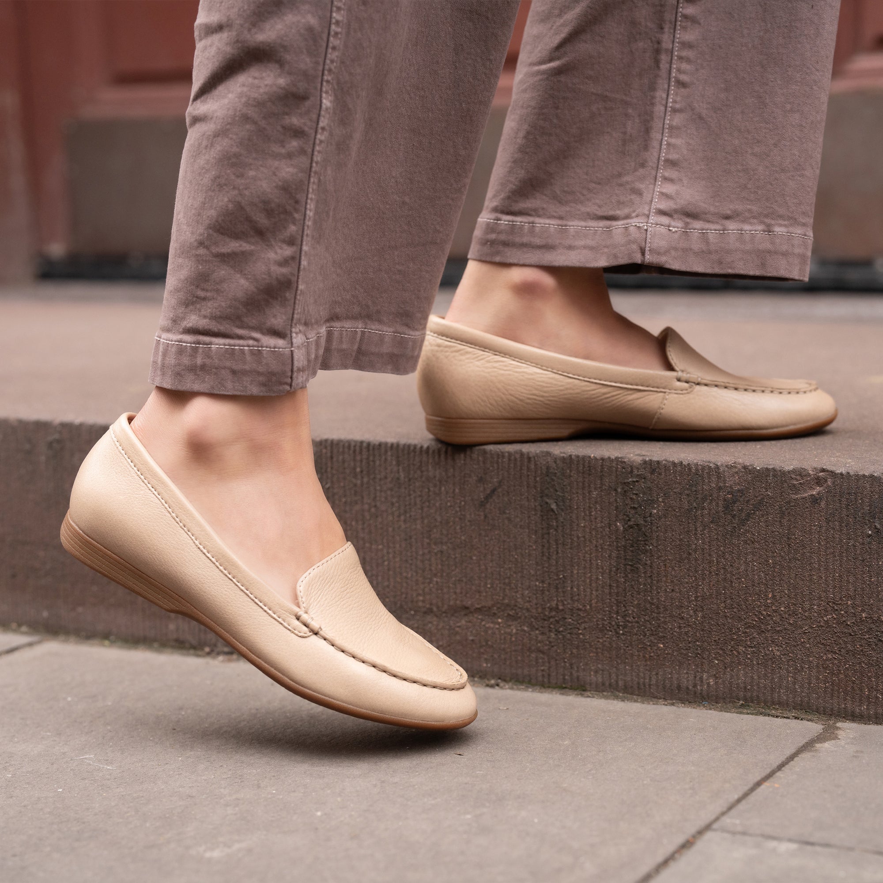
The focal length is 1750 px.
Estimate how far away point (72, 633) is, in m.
1.223
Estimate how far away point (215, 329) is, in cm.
90.9
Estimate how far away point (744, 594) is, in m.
1.011
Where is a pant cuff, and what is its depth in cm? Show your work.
Pixel: (643, 247)
Edges: (474, 239), (808, 255)
Size in pixels = √((808 - 474)² + (255 - 239)²) = 334 px
True size ≈ 20.2 cm
Distance from the camera = focal length · true size / size in pixels = 1750 · 20.2 / 334 = 105.8 cm
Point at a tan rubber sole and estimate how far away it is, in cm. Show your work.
Pixel: (181, 607)
Edges: (61, 540), (460, 727)
Size in pixels = √((460 - 61)² + (727 - 540)²) = 441 px
True size ≈ 23.9 cm
Distance from the camera = focal length · true size / size in pixels = 1750 · 23.9 / 441 = 94.8 cm
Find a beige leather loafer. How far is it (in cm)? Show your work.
Pixel: (597, 394)
Edges: (416, 379), (833, 411)
Size in pixels = √((833 - 416)² + (411 - 379)²) = 418 px
True size ≈ 25.5 cm
Distance from the camera = focal length · true size / size in pixels = 1750 · 25.5 / 418 = 106.8 cm
